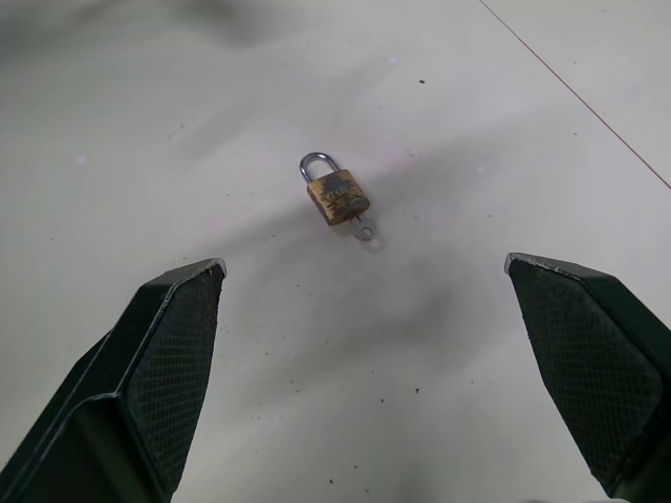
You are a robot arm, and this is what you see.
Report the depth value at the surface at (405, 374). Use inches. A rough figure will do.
7 in
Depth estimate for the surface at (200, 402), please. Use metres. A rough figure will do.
0.08 m
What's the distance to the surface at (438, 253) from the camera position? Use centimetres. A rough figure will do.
20 cm
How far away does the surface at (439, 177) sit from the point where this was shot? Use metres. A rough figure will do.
0.23 m
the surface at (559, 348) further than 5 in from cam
no
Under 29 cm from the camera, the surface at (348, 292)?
yes
